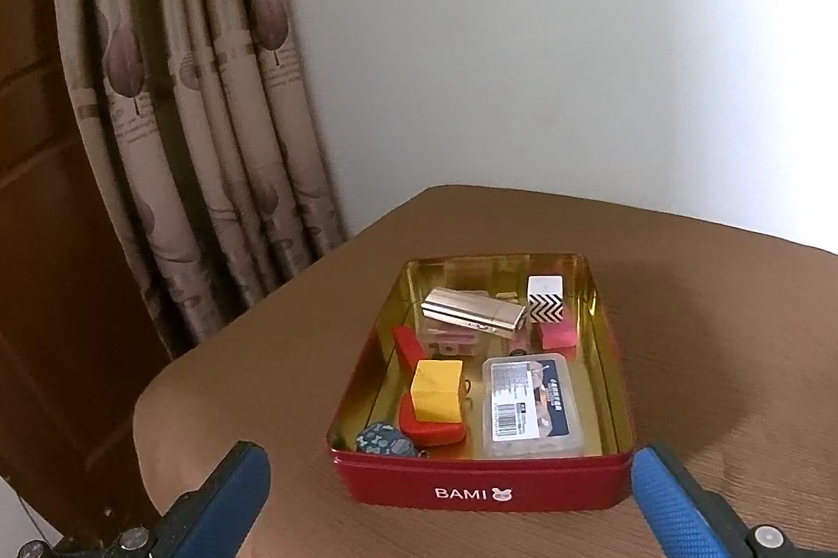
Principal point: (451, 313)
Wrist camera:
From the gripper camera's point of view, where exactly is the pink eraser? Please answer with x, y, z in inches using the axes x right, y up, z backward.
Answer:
(3.6, -0.6, -14.5)
